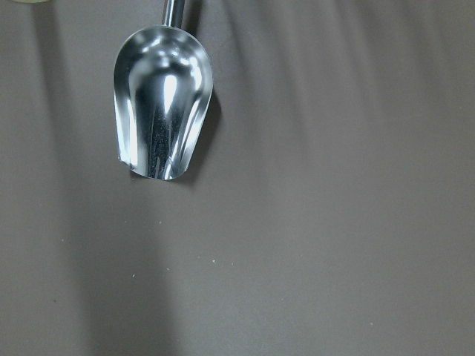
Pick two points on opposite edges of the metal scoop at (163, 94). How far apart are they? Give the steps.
Physical size ≈ 16.1 cm
Edges: (163, 14), (163, 179)
Size in pixels = 179 - 14 = 165 px
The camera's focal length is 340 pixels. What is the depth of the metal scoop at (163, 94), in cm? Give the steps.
Distance from the camera = focal length · physical size / size in pixels = 340 · 16.1 / 165 = 33.2 cm
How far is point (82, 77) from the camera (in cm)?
36.7
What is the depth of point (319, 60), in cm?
37.6
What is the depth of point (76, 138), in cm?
36.2
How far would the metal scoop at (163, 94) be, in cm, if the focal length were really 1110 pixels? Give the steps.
Distance from the camera = focal length · physical size / size in pixels = 1110 · 16.1 / 165 = 108.3 cm
